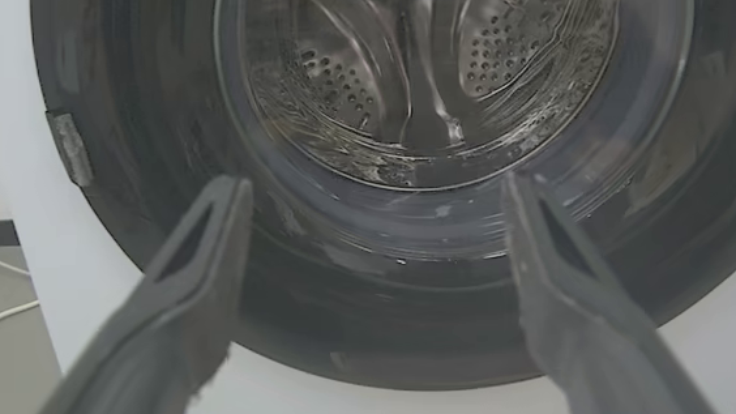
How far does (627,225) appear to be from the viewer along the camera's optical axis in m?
0.446

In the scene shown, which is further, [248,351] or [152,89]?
[248,351]

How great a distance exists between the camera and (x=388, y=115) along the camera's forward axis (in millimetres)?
472

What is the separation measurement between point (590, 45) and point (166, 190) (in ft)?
1.000

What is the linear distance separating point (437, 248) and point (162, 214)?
19.9 centimetres

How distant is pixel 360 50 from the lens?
1.445 feet

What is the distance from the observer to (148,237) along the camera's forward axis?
0.419m

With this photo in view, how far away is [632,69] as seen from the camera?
1.447 feet

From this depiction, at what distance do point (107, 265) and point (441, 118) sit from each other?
0.262 metres

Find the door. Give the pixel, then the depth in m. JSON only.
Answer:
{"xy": [460, 0], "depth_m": 0.424}

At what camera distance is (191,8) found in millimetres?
378

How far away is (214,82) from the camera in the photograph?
40.9cm

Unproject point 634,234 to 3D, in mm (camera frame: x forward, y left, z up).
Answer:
(443, -186, -19)

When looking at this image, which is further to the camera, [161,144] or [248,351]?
[248,351]

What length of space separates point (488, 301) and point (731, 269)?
0.558 ft

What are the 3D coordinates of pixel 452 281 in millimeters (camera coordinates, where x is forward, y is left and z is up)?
(470, -61, -53)

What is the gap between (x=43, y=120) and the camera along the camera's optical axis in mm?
403
